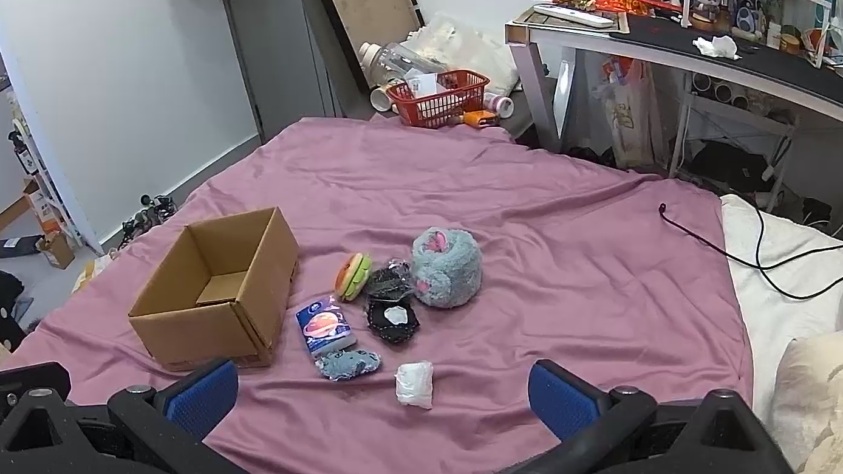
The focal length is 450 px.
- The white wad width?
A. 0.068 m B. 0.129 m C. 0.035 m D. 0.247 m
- C. 0.035 m
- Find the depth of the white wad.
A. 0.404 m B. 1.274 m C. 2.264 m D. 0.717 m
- A. 0.404 m
